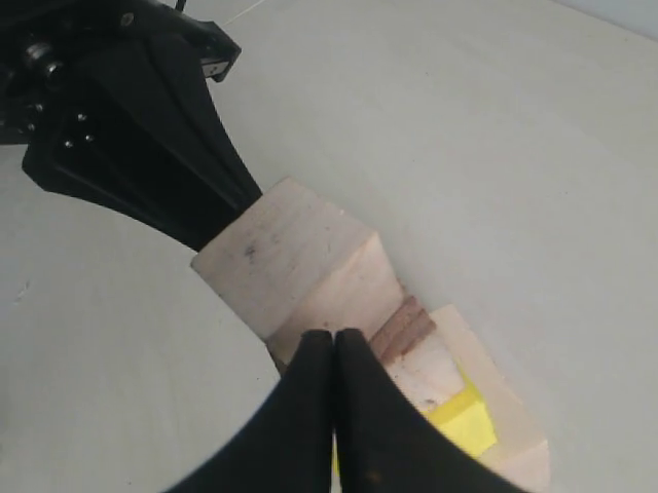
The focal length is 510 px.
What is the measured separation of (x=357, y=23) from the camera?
64.0 centimetres

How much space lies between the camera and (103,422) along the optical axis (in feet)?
1.337

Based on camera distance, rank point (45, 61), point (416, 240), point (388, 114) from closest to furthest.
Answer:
point (45, 61)
point (416, 240)
point (388, 114)

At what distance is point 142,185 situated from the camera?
165 millimetres

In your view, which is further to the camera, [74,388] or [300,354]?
[74,388]

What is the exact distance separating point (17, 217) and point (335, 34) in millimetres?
460

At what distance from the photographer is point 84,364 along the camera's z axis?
0.452 meters

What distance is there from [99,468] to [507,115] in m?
0.442

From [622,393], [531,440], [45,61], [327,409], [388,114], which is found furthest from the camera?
[388,114]

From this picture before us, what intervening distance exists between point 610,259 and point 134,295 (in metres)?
0.400

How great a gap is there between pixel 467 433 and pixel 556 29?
0.443m

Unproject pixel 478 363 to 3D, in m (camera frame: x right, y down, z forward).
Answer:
(0.075, 0.067, 0.251)

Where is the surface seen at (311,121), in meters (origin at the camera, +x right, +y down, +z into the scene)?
(-0.018, -0.115, 0.552)

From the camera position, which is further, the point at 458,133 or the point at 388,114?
the point at 388,114

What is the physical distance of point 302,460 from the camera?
0.068 m

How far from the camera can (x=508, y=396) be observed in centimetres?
23.7

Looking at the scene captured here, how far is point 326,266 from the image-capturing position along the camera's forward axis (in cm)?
12.8

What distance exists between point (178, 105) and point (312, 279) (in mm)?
76

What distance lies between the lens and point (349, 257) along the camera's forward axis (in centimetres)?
12.8

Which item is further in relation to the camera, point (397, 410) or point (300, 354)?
point (300, 354)

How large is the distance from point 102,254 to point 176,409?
22.0 centimetres

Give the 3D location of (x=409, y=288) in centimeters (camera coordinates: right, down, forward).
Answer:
(6.3, 4.7, 38.4)

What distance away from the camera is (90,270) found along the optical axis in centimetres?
52.7
